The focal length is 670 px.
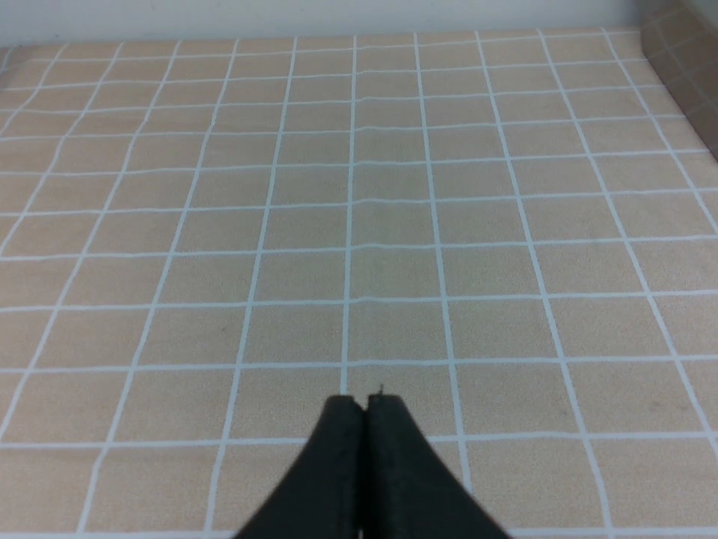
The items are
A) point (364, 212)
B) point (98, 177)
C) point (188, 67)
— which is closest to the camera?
point (364, 212)

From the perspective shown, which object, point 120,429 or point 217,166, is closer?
point 120,429

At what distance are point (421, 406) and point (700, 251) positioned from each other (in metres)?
0.17

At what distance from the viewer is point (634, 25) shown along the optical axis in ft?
1.73

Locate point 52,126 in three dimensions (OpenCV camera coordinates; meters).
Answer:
(-0.203, -0.095, 0.448)

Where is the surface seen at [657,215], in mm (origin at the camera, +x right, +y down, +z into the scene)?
(157, -28, 359)

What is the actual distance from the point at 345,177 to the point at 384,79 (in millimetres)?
121

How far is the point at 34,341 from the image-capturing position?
305mm

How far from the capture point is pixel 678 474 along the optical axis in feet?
0.82

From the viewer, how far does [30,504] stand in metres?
0.25

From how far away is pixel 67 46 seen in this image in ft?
1.77

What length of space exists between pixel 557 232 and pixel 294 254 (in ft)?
0.45

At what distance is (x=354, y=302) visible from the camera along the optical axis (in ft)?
1.05

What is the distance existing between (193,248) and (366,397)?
5.21 inches

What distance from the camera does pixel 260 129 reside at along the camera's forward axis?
1.435 ft

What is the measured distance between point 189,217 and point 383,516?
0.31m

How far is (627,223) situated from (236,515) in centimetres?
24.4

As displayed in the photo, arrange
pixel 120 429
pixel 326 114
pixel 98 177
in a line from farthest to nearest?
pixel 326 114 → pixel 98 177 → pixel 120 429

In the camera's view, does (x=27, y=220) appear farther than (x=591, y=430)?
Yes

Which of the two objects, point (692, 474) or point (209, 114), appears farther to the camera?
point (209, 114)

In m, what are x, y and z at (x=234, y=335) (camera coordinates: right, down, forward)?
(-0.057, 0.030, 0.306)

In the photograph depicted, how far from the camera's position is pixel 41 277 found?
0.34 metres

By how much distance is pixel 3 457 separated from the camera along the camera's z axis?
0.26 m
